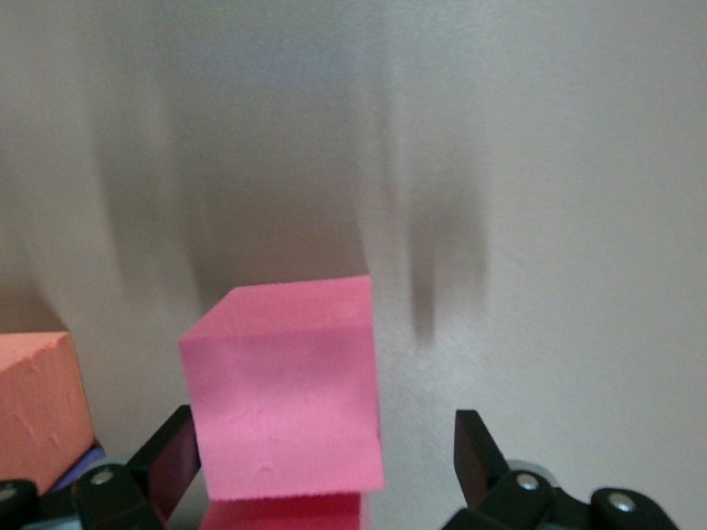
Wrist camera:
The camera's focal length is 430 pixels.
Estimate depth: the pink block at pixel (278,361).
around 12.2 cm

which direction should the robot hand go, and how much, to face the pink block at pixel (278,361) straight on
1.2 cm to the left, 3.9 cm up

